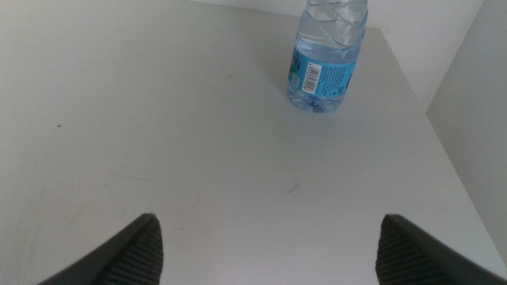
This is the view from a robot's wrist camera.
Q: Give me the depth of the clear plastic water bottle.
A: around 0.339 m
